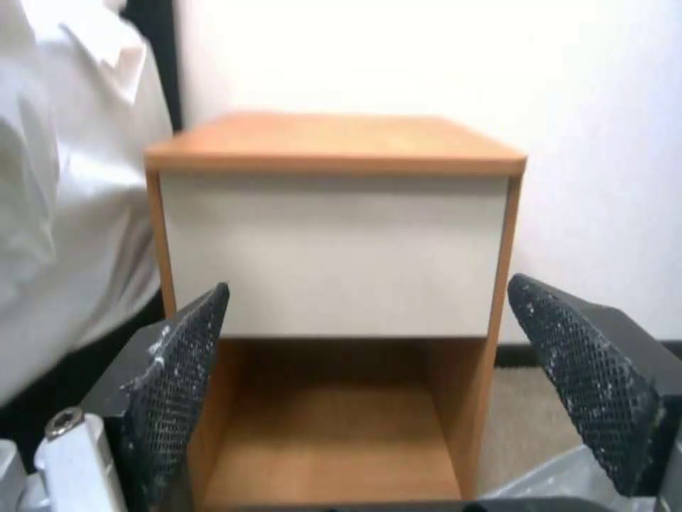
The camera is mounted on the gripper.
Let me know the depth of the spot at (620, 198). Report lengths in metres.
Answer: Approx. 0.731 metres
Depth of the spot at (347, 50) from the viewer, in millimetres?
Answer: Approx. 620 millimetres
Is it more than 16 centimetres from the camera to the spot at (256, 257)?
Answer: Yes
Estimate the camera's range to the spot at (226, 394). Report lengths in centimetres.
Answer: Approx. 58.6 centimetres
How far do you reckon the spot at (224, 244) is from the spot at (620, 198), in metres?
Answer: Approx. 0.807 metres
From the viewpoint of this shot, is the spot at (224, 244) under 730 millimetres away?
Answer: Yes
